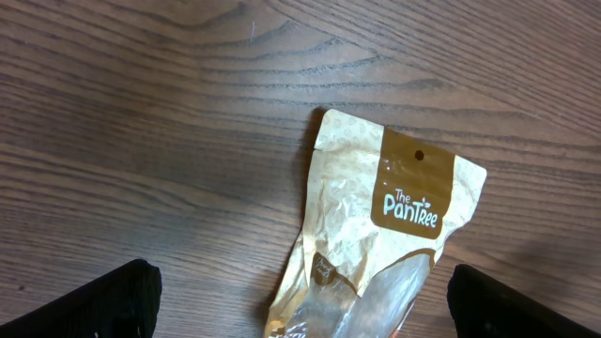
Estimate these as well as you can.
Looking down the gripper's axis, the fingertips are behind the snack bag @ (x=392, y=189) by 0.106 meters.
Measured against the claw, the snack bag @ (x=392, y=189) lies right.
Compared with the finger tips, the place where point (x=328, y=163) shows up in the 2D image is higher.
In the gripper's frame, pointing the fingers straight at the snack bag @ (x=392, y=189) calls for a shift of 0.062 meters right and 0.029 meters down.
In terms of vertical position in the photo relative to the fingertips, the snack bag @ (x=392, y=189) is further up.
